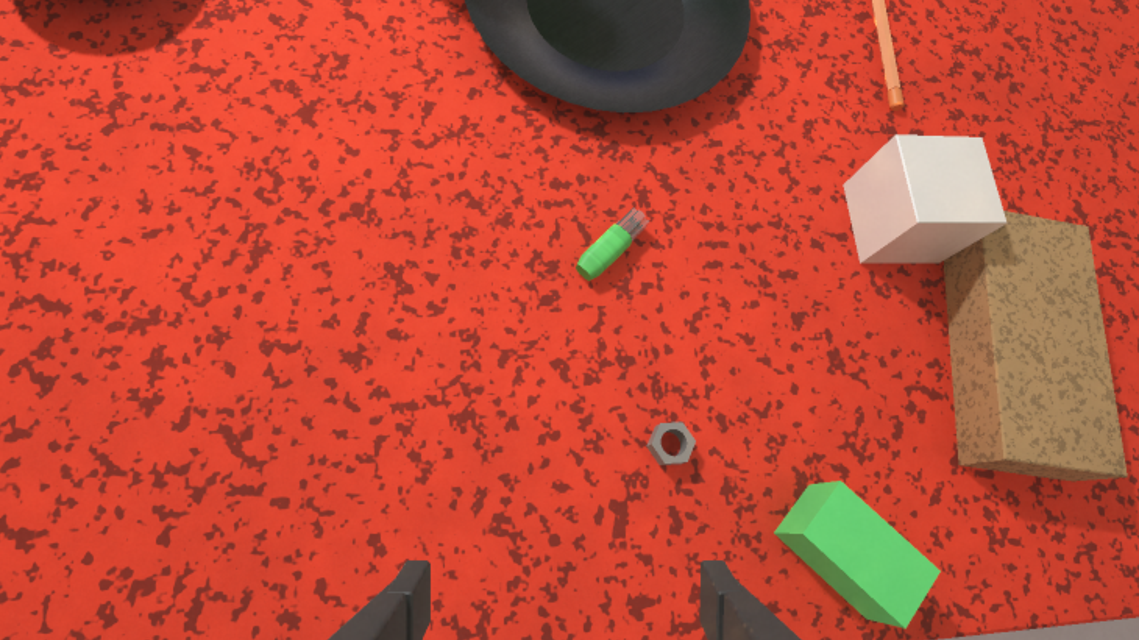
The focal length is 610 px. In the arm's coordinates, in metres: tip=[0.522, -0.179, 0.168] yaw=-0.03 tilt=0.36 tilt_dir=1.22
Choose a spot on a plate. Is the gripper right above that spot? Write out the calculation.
Plate: pixel (612, 28)
Going straight down, the gripper lands at: (534, 564)
Error right in the picture ~ 0.039 m
Error up in the picture ~ 0.302 m
Picture right, in the arm's axes = (cos(yaw), sin(yaw)) = (cos(-0.03), sin(-0.03)) = (1.000, -0.030)
Picture up, in the arm's axes = (-sin(yaw), cos(yaw)) = (0.030, 1.000)
Move = error right * picture right + error up * picture up = 0.039 * (1.000, -0.030) + 0.302 * (0.030, 1.000) = (0.048, 0.301) m
Goal = tip + move = (0.522, -0.179) + (0.048, 0.301) = (0.570, 0.122) m
Distance to move = sqrt(0.048**2 + 0.301**2) = 0.305 m
Lined up (within 0.02 m)? 0.305 >= 0.02, so no
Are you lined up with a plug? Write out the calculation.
Plug: pixel (610, 244)
Going straight down, the gripper lands at: (534, 564)
Error right in the picture ~ 0.034 m
Error up in the picture ~ 0.156 m
Picture right, in the arm's axes = (cos(yaw), sin(yaw)) = (cos(-0.03), sin(-0.03)) = (1.000, -0.030)
Picture up, in the arm's axes = (-sin(yaw), cos(yaw)) = (0.030, 1.000)
Move = error right * picture right + error up * picture up = 0.034 * (1.000, -0.030) + 0.156 * (0.030, 1.000) = (0.039, 0.155) m
Goal = tip + move = (0.522, -0.179) + (0.039, 0.155) = (0.561, -0.024) m
Distance to move = sqrt(0.039**2 + 0.155**2) = 0.160 m
Lined up (within 0.02 m)? 0.160 >= 0.02, so no
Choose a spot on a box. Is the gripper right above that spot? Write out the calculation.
Box: pixel (1032, 355)
Going straight down, the gripper lands at: (534, 564)
Error right in the picture ~ 0.249 m
Error up in the picture ~ 0.101 m
Picture right, in the arm's axes = (cos(yaw), sin(yaw)) = (cos(-0.03), sin(-0.03)) = (1.000, -0.030)
Picture up, in the arm's axes = (-sin(yaw), cos(yaw)) = (0.030, 1.000)
Move = error right * picture right + error up * picture up = 0.249 * (1.000, -0.030) + 0.101 * (0.030, 1.000) = (0.252, 0.094) m
Goal = tip + move = (0.522, -0.179) + (0.252, 0.094) = (0.774, -0.085) m
Distance to move = sqrt(0.252**2 + 0.094**2) = 0.269 m
Lined up (within 0.02 m)? 0.269 >= 0.02, so no
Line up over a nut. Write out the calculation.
Nut: pixel (684, 439)
Going straight down, the gripper lands at: (534, 564)
Error right in the picture ~ 0.070 m
Error up in the picture ~ 0.057 m
Picture right, in the arm's axes = (cos(yaw), sin(yaw)) = (cos(-0.03), sin(-0.03)) = (1.000, -0.030)
Picture up, in the arm's axes = (-sin(yaw), cos(yaw)) = (0.030, 1.000)
Move = error right * picture right + error up * picture up = 0.070 * (1.000, -0.030) + 0.057 * (0.030, 1.000) = (0.072, 0.055) m
Goal = tip + move = (0.522, -0.179) + (0.072, 0.055) = (0.594, -0.124) m
Distance to move = sqrt(0.072**2 + 0.055**2) = 0.091 m
Lined up before the move (within 0.02 m)? 0.091 >= 0.02, so no
